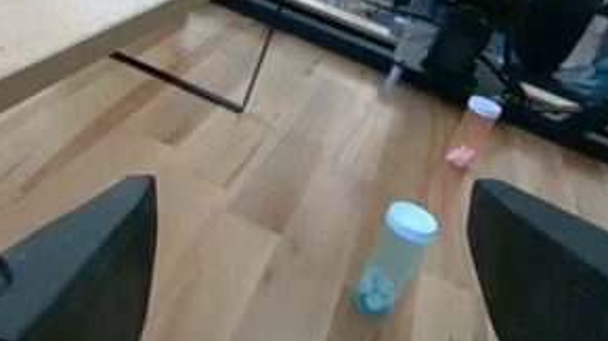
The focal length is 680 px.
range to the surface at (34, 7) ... 21.6 centimeters.
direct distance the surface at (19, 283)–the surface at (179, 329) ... 27.0 centimeters.
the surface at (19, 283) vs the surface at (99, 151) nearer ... The surface at (19, 283).
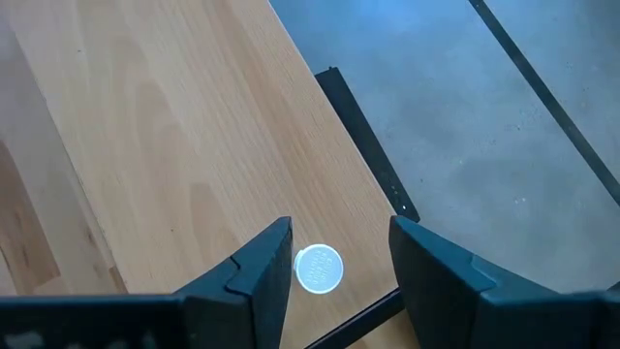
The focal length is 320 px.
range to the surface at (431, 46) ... 144.1 centimeters.
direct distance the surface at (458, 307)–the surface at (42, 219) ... 44.4 centimeters.
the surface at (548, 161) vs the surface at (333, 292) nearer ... The surface at (333, 292).
